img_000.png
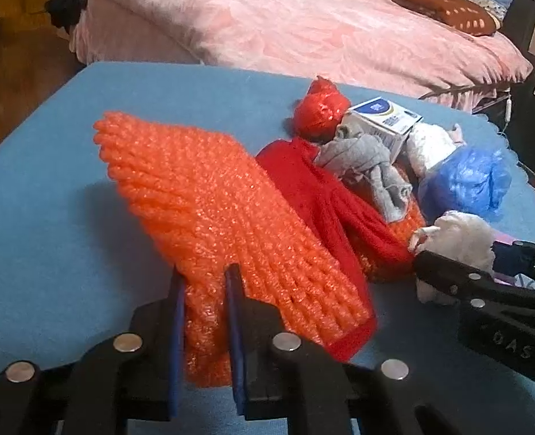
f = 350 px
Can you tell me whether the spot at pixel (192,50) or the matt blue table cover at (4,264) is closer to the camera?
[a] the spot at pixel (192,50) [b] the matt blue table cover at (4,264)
[b] the matt blue table cover at (4,264)
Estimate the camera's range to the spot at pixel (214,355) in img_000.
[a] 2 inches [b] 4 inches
[b] 4 inches
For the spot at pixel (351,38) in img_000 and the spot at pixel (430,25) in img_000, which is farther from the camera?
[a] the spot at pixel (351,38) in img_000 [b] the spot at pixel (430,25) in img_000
[b] the spot at pixel (430,25) in img_000
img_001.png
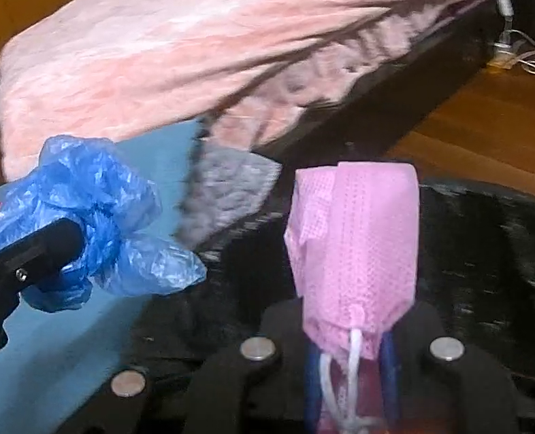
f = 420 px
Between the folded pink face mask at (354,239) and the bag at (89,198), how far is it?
5 inches
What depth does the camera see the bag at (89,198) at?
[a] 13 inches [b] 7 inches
[b] 7 inches
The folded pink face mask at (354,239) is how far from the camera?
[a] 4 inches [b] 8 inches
[a] 4 inches
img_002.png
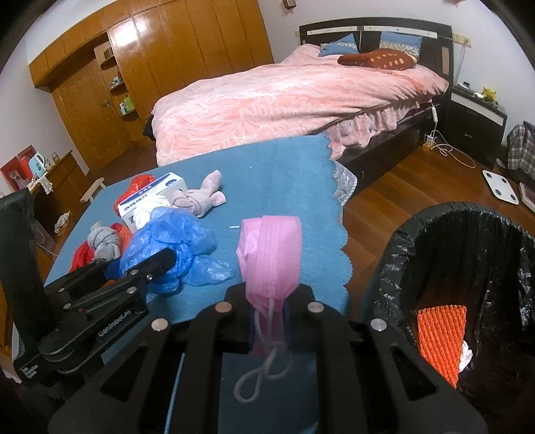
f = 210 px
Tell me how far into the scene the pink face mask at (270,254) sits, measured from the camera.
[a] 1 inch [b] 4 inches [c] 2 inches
[b] 4 inches
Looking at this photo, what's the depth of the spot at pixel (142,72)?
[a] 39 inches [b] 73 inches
[b] 73 inches
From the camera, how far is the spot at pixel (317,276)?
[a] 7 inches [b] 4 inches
[a] 7 inches
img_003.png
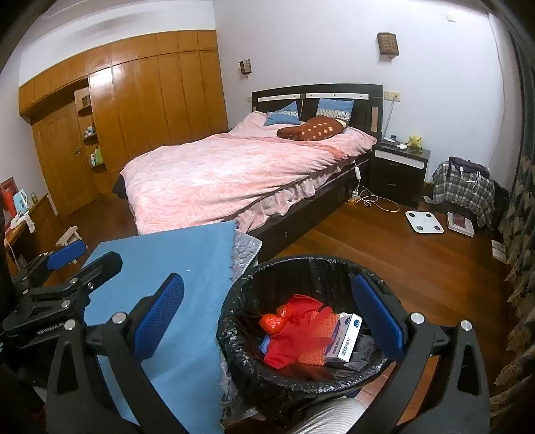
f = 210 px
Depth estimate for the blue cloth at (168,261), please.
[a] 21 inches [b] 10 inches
[a] 21 inches
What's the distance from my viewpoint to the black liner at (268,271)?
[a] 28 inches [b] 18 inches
[b] 18 inches
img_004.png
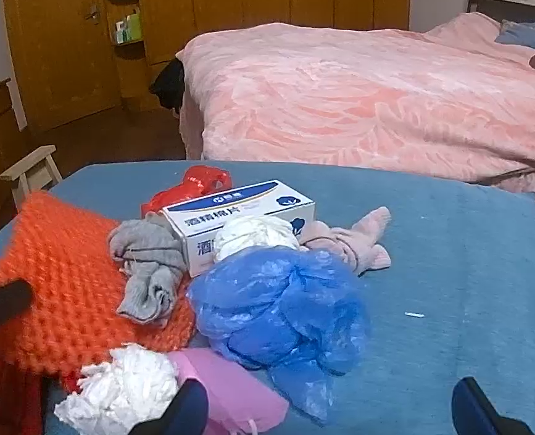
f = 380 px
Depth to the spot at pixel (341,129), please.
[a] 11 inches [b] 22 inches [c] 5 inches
[b] 22 inches
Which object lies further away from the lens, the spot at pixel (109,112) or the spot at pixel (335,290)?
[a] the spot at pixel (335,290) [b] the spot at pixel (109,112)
[b] the spot at pixel (109,112)
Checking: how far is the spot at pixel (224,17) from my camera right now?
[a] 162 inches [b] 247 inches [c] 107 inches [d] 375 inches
[c] 107 inches
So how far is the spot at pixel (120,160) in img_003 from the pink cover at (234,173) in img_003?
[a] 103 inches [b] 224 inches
[a] 103 inches
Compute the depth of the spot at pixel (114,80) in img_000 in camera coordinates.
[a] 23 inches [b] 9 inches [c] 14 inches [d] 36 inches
[c] 14 inches
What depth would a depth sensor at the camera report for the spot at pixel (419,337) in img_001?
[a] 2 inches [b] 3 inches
[b] 3 inches
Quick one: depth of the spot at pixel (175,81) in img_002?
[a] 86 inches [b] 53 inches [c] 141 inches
[a] 86 inches
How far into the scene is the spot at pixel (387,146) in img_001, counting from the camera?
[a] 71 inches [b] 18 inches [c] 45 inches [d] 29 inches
[c] 45 inches
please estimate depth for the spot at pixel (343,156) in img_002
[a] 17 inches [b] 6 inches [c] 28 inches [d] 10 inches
[c] 28 inches
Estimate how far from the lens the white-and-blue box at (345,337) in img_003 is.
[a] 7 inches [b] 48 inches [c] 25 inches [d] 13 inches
[d] 13 inches
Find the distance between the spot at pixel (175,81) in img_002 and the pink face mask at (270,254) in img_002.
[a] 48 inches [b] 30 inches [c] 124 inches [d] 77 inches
[c] 124 inches
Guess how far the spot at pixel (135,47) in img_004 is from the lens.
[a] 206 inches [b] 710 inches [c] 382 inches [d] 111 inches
[d] 111 inches
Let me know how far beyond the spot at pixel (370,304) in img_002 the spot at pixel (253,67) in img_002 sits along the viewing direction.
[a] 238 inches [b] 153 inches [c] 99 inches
[c] 99 inches
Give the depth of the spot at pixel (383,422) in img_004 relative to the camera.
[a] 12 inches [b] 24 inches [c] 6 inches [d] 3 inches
[c] 6 inches
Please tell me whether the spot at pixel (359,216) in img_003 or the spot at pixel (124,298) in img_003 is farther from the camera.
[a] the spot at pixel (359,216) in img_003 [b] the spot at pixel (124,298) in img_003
[a] the spot at pixel (359,216) in img_003
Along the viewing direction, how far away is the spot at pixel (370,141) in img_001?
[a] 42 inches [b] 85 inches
[a] 42 inches
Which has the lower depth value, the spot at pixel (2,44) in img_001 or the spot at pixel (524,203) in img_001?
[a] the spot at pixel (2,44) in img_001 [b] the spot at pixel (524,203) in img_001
[b] the spot at pixel (524,203) in img_001
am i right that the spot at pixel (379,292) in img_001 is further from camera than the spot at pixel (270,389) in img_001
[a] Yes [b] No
[a] Yes
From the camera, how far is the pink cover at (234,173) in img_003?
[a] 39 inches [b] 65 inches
[a] 39 inches
